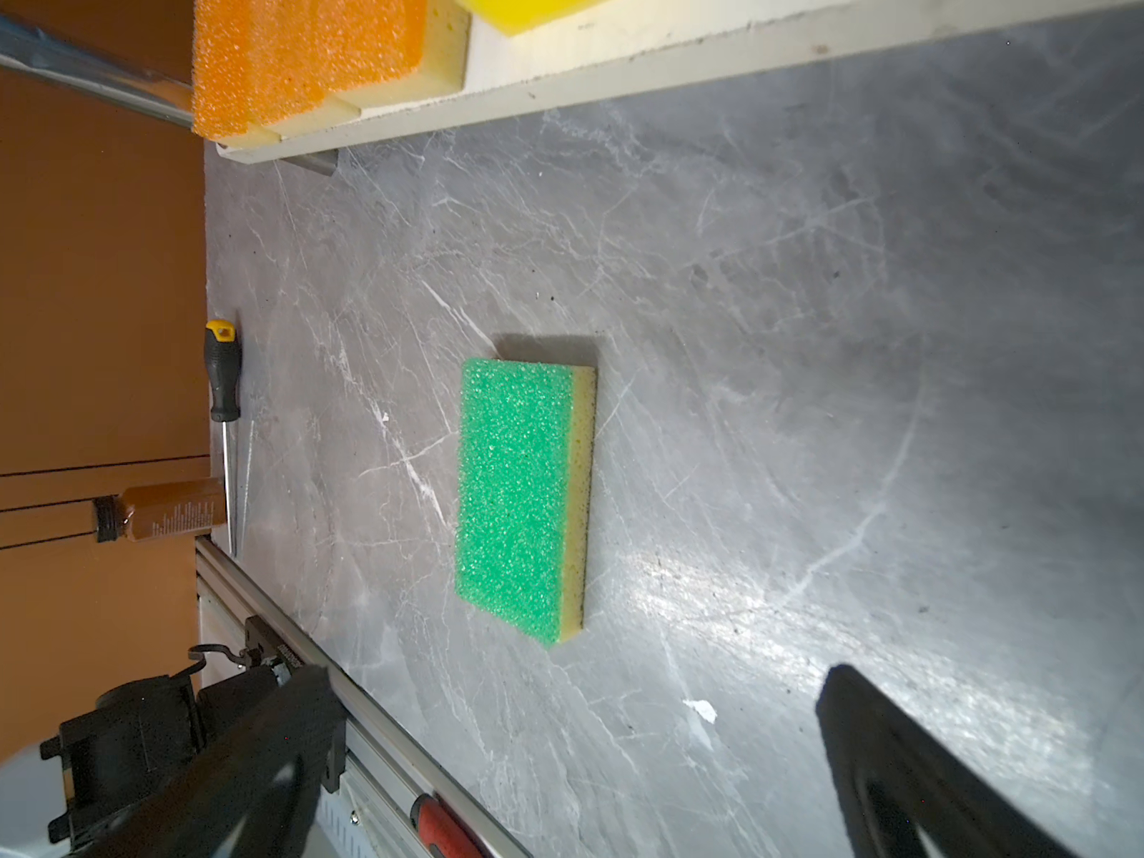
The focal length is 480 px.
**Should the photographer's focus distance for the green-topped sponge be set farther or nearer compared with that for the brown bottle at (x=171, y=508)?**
Nearer.

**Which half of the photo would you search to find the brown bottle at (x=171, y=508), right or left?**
Left.

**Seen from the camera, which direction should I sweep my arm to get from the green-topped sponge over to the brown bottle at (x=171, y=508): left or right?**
Left.

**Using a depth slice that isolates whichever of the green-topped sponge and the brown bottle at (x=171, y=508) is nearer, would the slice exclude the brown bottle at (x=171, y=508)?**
Yes.

